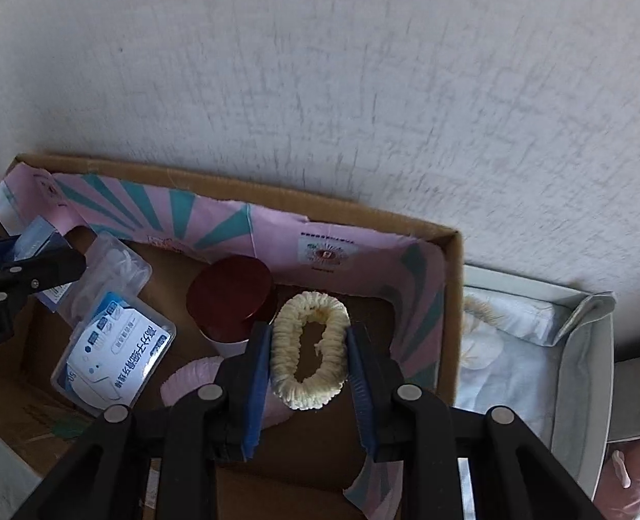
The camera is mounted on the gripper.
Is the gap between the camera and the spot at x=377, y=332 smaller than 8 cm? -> No
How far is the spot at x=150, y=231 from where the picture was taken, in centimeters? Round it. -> Roughly 20 cm
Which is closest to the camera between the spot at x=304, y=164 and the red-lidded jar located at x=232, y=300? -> The spot at x=304, y=164
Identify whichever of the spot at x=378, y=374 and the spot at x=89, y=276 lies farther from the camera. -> The spot at x=89, y=276
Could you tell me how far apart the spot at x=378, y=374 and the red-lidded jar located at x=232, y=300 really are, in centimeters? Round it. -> Roughly 10 cm
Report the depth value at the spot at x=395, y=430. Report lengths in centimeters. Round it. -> Roughly 7 cm
